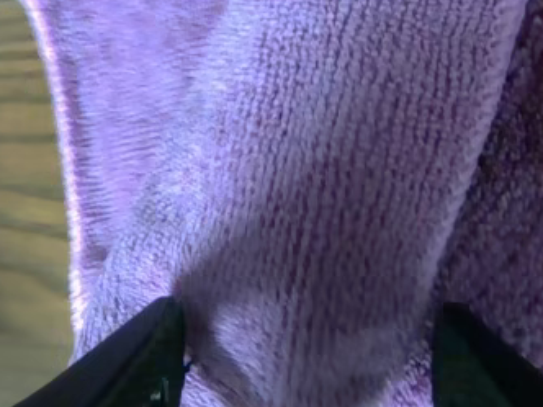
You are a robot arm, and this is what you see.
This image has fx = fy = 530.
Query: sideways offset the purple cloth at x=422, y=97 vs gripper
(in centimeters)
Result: 2.1 cm to the right
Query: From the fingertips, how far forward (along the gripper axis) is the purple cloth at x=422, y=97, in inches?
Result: 0.7 in
